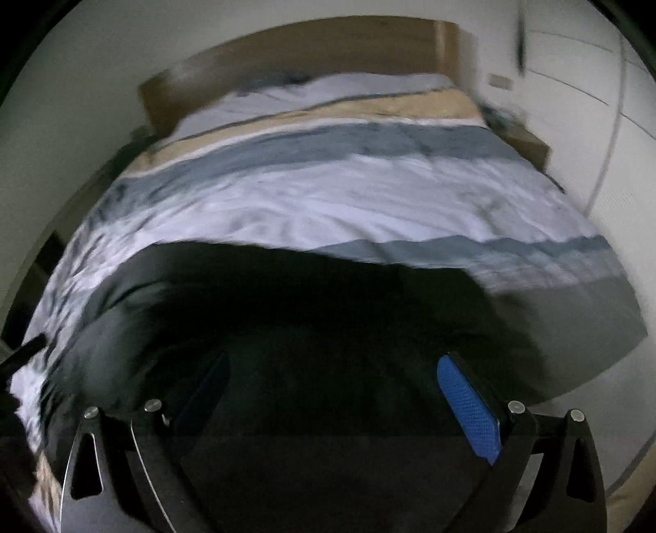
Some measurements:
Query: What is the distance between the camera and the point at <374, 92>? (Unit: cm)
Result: 84.1 cm
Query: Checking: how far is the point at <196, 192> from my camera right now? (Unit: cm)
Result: 58.2 cm
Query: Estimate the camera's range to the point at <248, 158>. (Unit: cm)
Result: 66.3 cm
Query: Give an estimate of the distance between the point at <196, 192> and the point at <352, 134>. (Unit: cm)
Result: 48.9 cm
